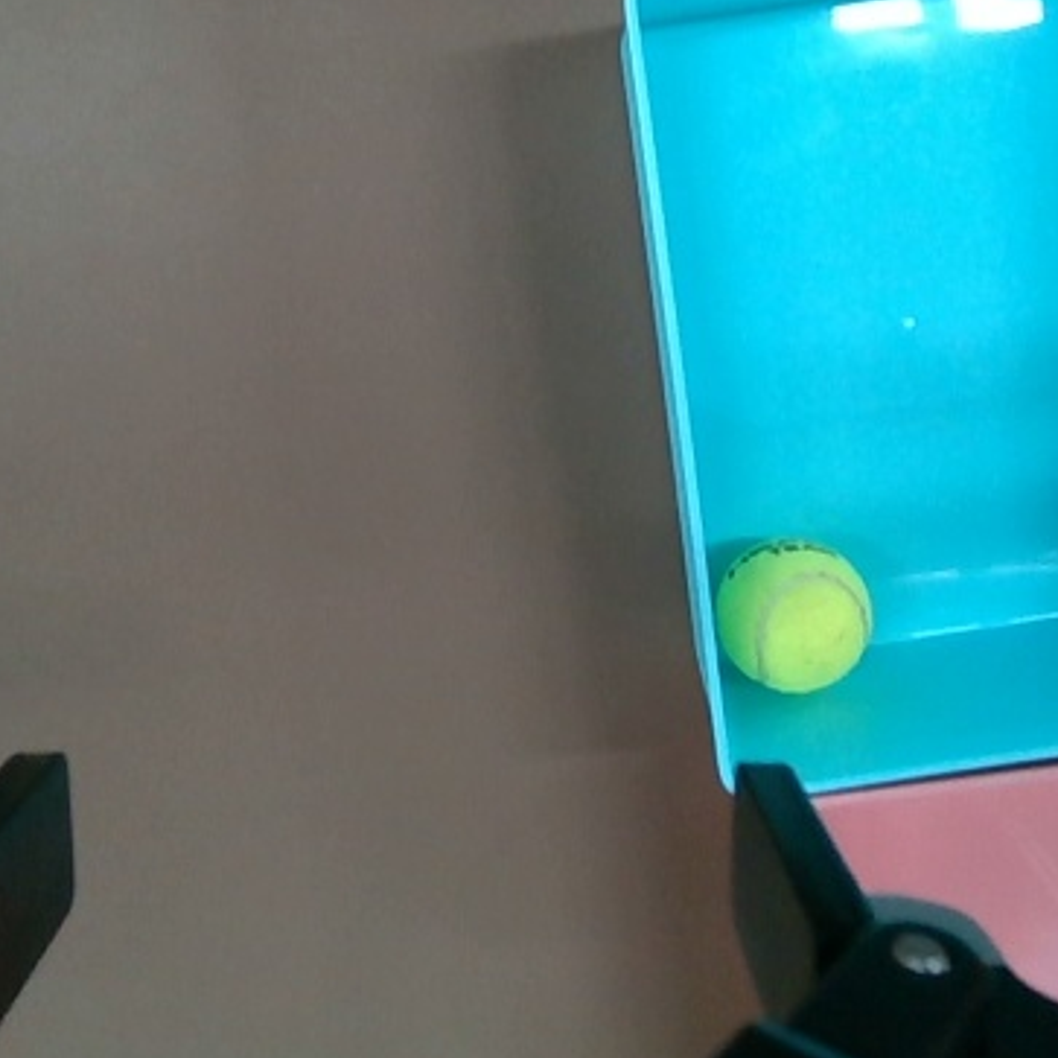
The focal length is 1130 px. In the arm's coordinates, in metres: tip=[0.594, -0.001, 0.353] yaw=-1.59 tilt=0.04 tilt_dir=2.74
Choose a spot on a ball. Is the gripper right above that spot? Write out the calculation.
Ball: pixel (797, 613)
Where the gripper would land: (465, 392)
Gap right in the image ≈ 0.139 m
Gap up in the image ≈ -0.087 m
Image right, in the arm's axes = (cos(yaw), sin(yaw)) = (cos(-1.59), sin(-1.59)) = (-0.019, -1.000)
Image up, in the arm's axes = (-sin(yaw), cos(yaw)) = (1.000, -0.019)
Move = gap right · image right + gap up · image up = 0.139 · (-0.019, -1.000) + (-0.087) · (1.000, -0.019) = (-0.090, -0.137) m
Goal = tip + move = (0.594, -0.001) + (-0.090, -0.137) = (0.504, -0.138) m
Length of the move = √((-0.090)² + (-0.137)²) = 0.164 m
Lined up (within 0.02 m)? 0.164 ≥ 0.02, so no
